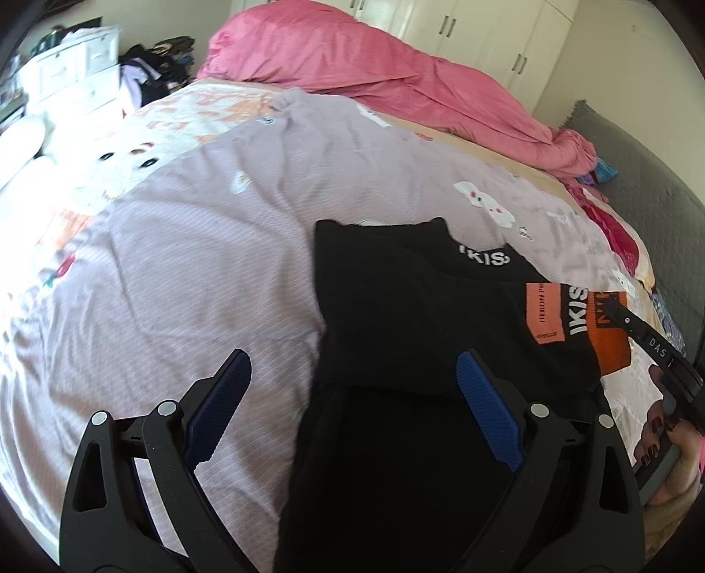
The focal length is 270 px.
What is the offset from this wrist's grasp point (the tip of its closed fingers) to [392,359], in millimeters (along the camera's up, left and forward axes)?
(-20, -28, 52)

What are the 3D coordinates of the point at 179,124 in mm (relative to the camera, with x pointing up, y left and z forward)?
(309, 341, 391)

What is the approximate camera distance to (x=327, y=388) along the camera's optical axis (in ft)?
0.552

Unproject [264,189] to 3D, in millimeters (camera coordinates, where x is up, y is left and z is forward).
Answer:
(104, 100, 285)

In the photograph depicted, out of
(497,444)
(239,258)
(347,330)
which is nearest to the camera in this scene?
(497,444)

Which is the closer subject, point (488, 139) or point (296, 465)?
point (296, 465)

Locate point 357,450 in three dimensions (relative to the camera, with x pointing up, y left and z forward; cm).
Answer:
(-10.7, -0.3, 14.7)

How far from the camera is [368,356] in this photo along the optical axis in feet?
0.589

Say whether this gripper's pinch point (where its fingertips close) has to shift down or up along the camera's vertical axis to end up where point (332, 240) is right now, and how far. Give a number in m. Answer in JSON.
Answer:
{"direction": "up", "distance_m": 0.071}

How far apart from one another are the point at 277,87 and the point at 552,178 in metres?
1.260

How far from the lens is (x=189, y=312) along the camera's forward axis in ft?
0.605

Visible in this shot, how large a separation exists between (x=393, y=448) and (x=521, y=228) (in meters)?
0.454

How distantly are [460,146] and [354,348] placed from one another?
0.772 metres

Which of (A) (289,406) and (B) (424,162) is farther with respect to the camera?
(B) (424,162)

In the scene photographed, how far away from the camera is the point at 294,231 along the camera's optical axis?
0.258 m

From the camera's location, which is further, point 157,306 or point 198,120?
point 198,120

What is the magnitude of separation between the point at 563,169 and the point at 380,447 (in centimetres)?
151.4

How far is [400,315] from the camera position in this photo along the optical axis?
0.210 m

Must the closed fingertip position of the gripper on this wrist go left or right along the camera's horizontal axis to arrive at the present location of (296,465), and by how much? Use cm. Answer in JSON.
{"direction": "left", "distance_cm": 3.3}

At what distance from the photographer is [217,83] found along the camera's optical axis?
0.641 metres

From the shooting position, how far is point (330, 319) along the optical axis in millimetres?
197

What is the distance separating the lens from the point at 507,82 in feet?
5.848

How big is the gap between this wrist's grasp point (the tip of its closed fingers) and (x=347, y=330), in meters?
0.060

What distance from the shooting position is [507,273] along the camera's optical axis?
32.2 centimetres

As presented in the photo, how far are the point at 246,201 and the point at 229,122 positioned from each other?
30.6 cm

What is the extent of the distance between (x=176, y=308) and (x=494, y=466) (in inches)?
11.09

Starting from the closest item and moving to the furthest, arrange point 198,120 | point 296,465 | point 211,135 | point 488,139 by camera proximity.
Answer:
1. point 296,465
2. point 211,135
3. point 198,120
4. point 488,139
